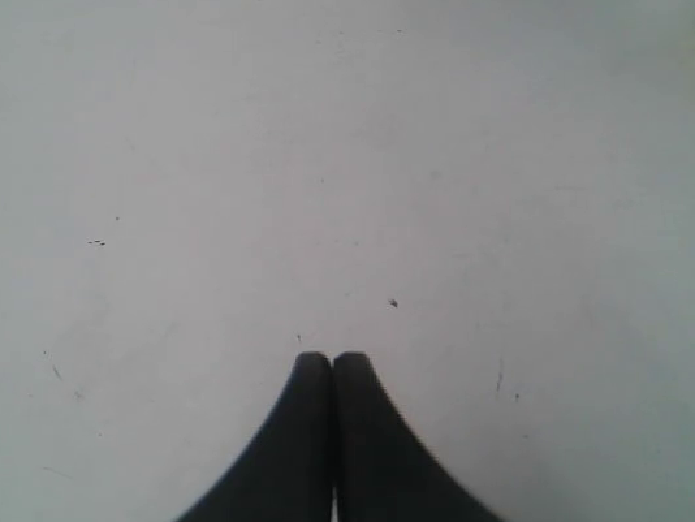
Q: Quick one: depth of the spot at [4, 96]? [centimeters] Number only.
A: 37.1
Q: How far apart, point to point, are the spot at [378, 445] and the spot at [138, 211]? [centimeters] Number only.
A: 23.7
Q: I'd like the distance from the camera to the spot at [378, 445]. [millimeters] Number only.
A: 85
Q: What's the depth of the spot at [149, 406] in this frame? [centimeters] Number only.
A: 23.6
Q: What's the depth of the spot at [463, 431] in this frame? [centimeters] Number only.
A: 21.8
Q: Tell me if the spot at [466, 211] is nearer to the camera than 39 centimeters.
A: yes
